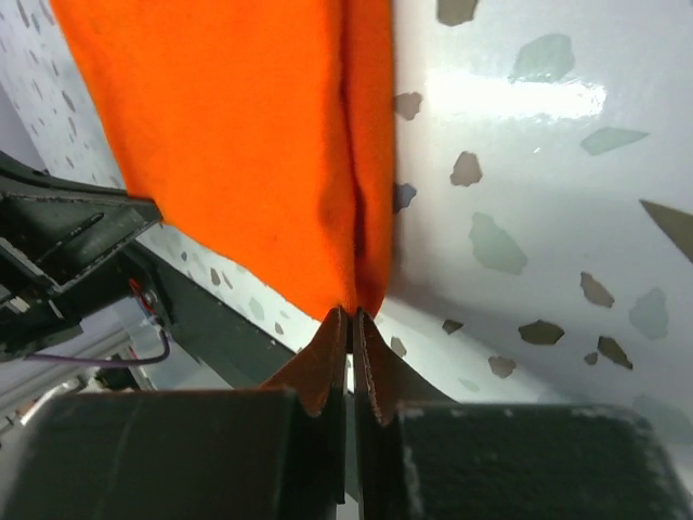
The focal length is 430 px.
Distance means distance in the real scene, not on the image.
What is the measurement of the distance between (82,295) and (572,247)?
1.482 ft

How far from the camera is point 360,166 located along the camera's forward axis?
0.411 ft

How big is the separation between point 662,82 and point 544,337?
70 millimetres

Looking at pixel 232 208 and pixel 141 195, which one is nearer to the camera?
pixel 232 208

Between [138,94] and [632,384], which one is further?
[138,94]

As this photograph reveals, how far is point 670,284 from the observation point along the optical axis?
0.090 metres

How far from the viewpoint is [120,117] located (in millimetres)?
242

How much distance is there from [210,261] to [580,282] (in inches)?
9.49

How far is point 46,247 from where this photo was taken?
0.867 ft

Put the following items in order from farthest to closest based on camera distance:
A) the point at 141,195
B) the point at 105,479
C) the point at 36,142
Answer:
the point at 36,142, the point at 141,195, the point at 105,479

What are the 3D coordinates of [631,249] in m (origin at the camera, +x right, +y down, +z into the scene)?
(0.061, -0.004, 0.093)

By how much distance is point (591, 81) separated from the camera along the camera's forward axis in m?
0.083

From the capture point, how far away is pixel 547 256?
0.108 metres

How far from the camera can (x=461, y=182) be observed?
4.57 inches

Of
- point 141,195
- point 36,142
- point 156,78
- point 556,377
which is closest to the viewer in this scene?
point 556,377

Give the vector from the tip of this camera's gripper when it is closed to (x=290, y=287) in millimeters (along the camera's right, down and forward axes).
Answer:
(-27, -9, 39)

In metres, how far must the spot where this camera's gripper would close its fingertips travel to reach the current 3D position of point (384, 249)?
0.028

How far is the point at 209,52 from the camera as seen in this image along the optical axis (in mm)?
154

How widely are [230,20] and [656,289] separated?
145mm

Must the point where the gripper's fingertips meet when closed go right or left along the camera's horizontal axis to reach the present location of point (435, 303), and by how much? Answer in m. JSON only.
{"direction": "right", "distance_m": 0.029}

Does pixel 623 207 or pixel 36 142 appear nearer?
pixel 623 207

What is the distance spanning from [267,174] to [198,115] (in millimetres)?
48

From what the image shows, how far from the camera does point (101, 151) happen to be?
1.170 feet

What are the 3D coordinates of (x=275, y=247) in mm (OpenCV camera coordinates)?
(-34, -8, 184)

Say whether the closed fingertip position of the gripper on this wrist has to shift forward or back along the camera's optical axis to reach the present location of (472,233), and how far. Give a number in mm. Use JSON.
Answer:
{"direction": "back", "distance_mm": 27}

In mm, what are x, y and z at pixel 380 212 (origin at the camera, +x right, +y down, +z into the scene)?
(8, -17, 131)

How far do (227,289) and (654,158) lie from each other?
0.260 meters
